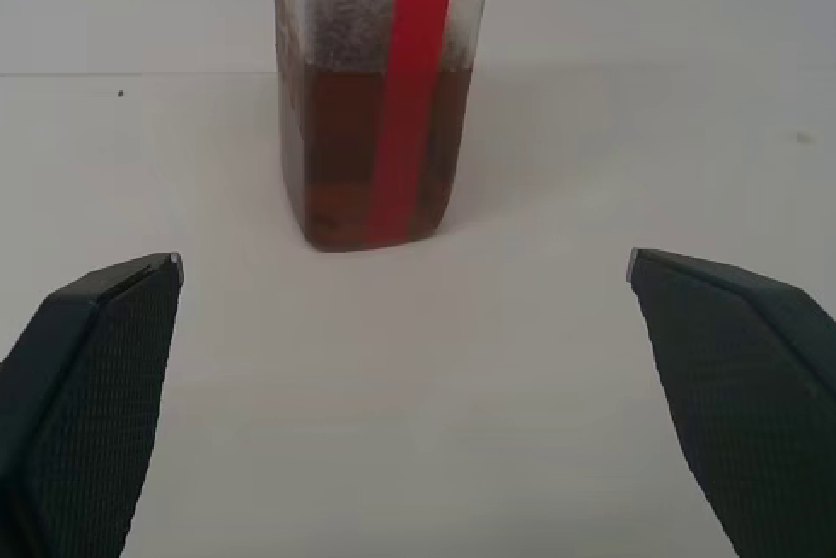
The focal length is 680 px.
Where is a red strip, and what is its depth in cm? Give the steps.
Location: (412, 115)
Endpoints: (392, 19), (443, 24)
Size in pixels = sqrt((443 - 392)^2 + (24 - 19)^2) = 51 px
Actual size: about 1.2 cm
Distance from the camera = focal length * actual size / size in pixels = 680 * 1.2 / 51 = 16.0 cm
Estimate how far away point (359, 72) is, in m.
0.16
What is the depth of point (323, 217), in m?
0.18
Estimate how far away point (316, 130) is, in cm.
16.3
